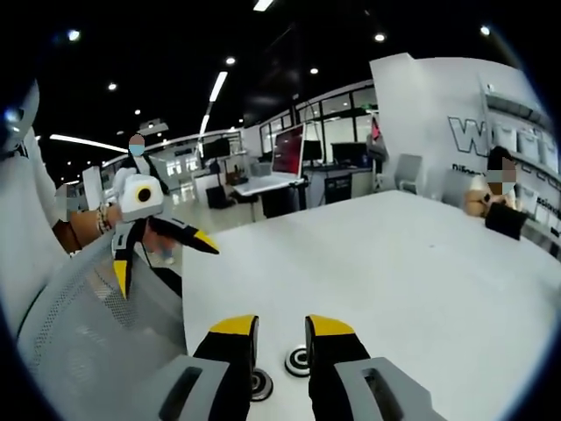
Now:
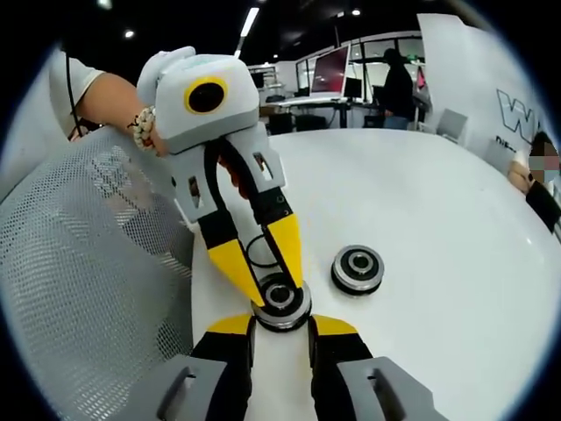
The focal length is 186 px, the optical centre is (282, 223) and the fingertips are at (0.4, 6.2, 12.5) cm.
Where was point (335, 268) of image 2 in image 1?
[287, 363]
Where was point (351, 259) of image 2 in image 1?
[296, 356]
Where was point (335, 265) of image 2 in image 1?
[286, 361]
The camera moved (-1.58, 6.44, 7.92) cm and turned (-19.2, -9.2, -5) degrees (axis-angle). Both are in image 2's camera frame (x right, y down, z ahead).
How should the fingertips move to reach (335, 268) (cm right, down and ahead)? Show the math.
In image 1: (287, 363)
Lens distortion: too large to triangulate
Depth: about 13.4 cm
Right of the camera: about 4.0 cm
Down from the camera: about 3.4 cm
Offset = (right, down, depth) - fingertips = (4.0, 3.4, 13.4) - (0.4, 6.2, 12.5) = (3.6, -2.8, 0.9) cm
If I closed now, would that point be between the fingertips? no
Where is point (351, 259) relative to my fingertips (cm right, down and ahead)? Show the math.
In image 1: (296, 356)
Lens distortion: too large to triangulate
Depth: about 13.5 cm
Right of the camera: about 5.3 cm
Down from the camera: about 2.8 cm
Offset = (right, down, depth) - fingertips = (5.3, 2.8, 13.5) - (0.4, 6.2, 12.5) = (4.9, -3.4, 1.0) cm
If I closed now, would that point be between the fingertips? no
